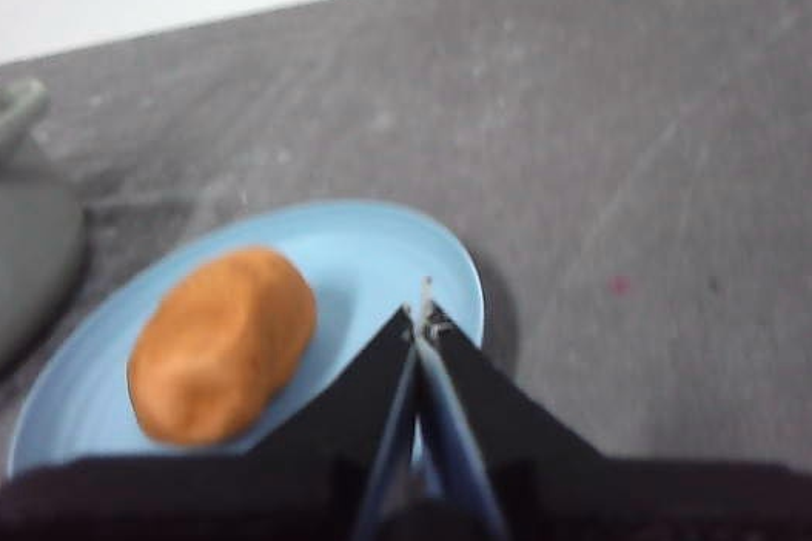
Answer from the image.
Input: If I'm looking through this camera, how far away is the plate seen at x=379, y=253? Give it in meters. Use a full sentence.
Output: Measured from the camera, the plate seen at x=379, y=253 is 0.350 meters away.
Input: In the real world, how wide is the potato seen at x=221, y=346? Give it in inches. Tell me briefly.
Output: Width-wise, the potato seen at x=221, y=346 comes in at 2.3 inches.
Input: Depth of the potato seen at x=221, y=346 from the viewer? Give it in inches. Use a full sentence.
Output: The distance between the lens and the potato seen at x=221, y=346 is 10.0 inches.
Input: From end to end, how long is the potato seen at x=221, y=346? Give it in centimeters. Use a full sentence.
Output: End to end, the potato seen at x=221, y=346 spans about 8.4 centimeters.
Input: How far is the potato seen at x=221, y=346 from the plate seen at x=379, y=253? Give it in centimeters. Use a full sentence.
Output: A string stretched from the potato seen at x=221, y=346 to the plate seen at x=379, y=253 would measure 11.3 centimeters.
